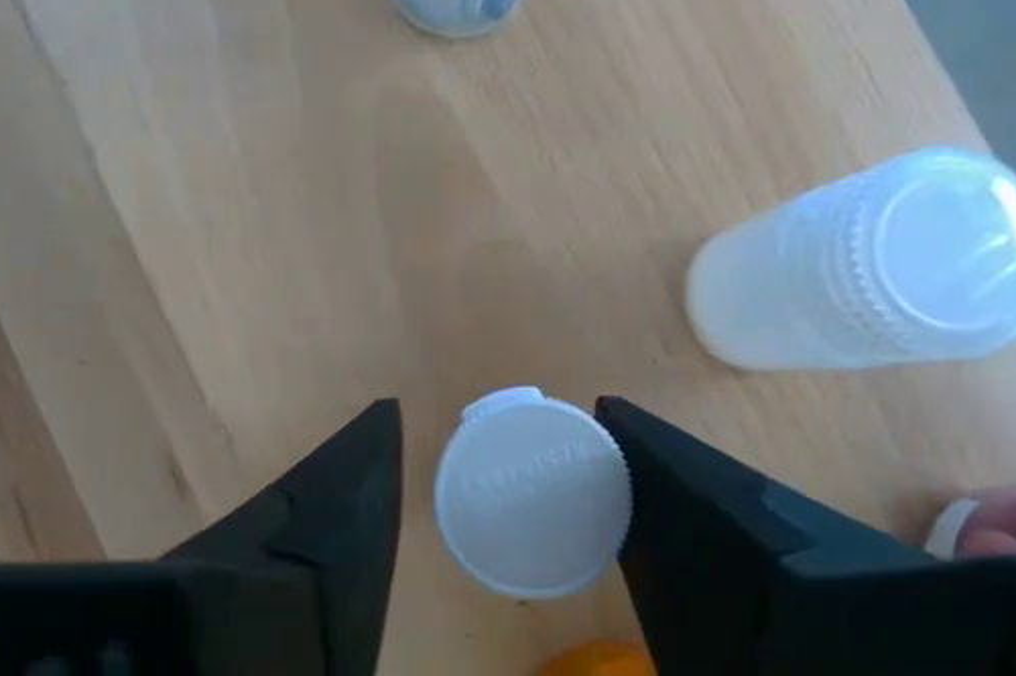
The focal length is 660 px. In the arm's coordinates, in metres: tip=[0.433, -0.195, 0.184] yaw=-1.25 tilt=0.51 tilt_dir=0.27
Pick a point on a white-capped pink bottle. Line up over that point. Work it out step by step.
White-capped pink bottle: at (533, 494)
Where the gripper would land: (509, 422)
Offset right in the image ≈ 0.000 m
Offset up in the image ≈ -0.009 m
Image right, in the arm's axes = (cos(yaw), sin(yaw)) = (cos(-1.25), sin(-1.25)) = (0.315, -0.949)
Image up, in the arm's axes = (-sin(yaw), cos(yaw)) = (0.949, 0.315)
Move = offset right × image right + offset up × image up = 0.000 × (0.315, -0.949) + (-0.009) × (0.949, 0.315) = (-0.009, -0.003) m
Goal = tip + move = (0.433, -0.195) + (-0.009, -0.003) = (0.424, -0.198) m
Length of the move = √((-0.009)² + (-0.003)²) = 0.009 m
Lined up before moving (within 0.02 m)? 0.009 < 0.02, so yes
